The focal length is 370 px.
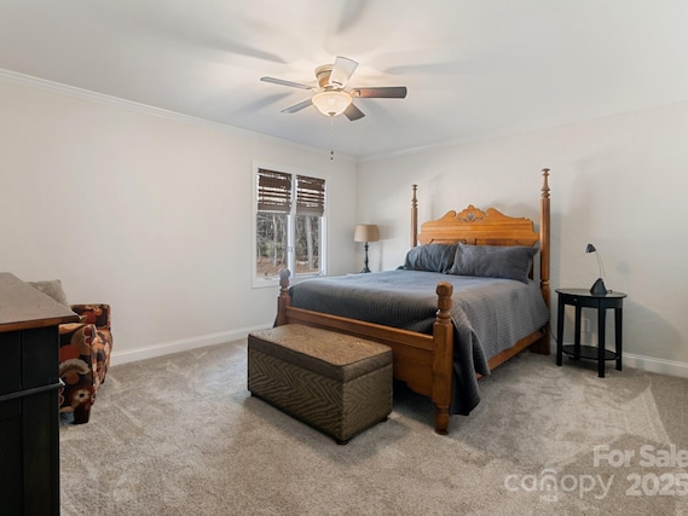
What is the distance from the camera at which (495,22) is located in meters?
2.17

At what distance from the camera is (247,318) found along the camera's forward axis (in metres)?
4.35

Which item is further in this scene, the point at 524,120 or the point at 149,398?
the point at 524,120

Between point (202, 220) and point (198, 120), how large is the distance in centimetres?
103

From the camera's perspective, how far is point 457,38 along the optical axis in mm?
2325

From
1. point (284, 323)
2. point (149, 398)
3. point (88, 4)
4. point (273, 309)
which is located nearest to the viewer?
point (88, 4)

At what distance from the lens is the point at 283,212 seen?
4691 mm

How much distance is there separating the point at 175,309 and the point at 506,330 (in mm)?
3052

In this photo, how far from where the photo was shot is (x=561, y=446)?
7.00 feet

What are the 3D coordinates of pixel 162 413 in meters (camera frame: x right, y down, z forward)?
(-1.20, 1.03, 2.43)

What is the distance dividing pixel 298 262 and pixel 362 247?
1.13 m

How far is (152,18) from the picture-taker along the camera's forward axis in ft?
6.91

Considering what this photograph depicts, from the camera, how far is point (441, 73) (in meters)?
2.78

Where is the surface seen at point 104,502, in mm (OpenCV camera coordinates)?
(-1053, 1073, 1610)

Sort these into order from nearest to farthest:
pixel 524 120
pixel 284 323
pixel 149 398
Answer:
1. pixel 149 398
2. pixel 284 323
3. pixel 524 120

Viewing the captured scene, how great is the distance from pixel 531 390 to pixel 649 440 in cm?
78

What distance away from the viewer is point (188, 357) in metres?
3.58

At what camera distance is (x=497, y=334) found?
9.18ft

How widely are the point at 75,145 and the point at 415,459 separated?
138 inches

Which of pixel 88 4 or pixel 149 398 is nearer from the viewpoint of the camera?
pixel 88 4

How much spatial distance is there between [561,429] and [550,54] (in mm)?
2402

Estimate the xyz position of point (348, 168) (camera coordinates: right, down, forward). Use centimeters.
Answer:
(6, -133, 557)

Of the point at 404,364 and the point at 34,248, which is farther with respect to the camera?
the point at 34,248
